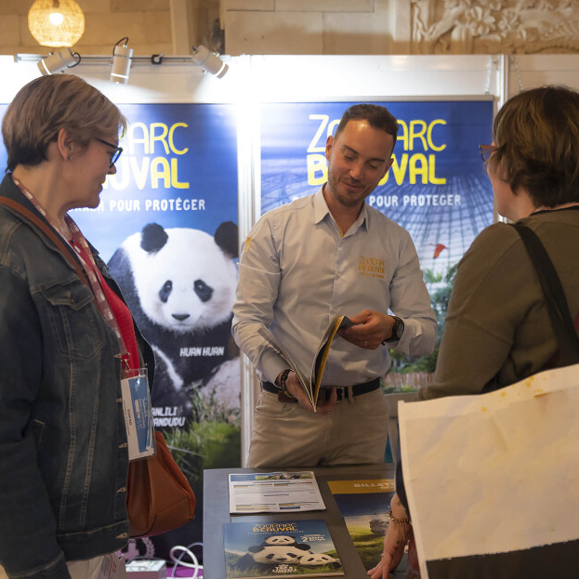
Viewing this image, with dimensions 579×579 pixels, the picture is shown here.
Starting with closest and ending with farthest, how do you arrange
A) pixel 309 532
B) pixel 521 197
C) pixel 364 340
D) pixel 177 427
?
pixel 521 197 → pixel 309 532 → pixel 364 340 → pixel 177 427

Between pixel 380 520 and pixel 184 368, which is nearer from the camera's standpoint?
pixel 380 520

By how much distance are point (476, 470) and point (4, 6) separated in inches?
189

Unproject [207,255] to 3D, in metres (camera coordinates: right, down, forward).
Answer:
(-0.46, -0.20, 3.70)

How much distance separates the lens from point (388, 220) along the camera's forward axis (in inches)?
103

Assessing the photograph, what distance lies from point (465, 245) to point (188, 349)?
1.72m

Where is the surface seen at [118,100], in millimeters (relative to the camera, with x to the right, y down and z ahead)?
(-960, -1059, 3656)

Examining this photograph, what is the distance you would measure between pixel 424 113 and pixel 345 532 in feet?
8.95

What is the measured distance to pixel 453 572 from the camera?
1174mm

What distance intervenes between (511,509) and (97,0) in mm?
4634

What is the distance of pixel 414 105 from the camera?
3722 millimetres

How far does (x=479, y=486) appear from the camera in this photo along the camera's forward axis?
1.17 metres

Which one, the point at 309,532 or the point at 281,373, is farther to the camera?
the point at 281,373

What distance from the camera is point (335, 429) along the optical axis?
7.62ft

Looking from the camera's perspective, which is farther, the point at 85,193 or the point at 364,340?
the point at 364,340

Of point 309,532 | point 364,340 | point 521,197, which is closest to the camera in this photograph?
point 521,197

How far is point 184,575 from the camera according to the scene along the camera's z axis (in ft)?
11.7

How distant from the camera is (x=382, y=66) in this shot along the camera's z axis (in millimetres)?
3680

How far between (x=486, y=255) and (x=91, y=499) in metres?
0.95

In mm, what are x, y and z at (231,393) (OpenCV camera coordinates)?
(-328, 593, 3715)

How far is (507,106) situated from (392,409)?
5.31 ft

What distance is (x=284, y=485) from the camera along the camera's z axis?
191 cm

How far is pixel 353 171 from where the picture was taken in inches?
95.1
